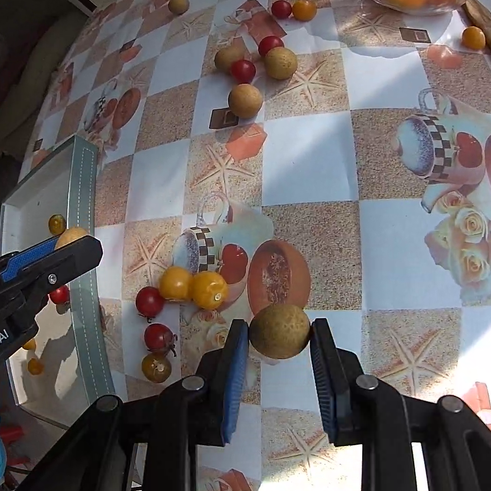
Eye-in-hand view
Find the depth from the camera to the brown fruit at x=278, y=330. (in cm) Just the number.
11.0

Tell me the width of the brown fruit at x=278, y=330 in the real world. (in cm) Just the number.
2.4

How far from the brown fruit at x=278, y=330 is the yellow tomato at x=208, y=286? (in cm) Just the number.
7.7

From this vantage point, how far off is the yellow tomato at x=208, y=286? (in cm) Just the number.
17.2

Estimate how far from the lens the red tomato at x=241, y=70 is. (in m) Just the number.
0.189

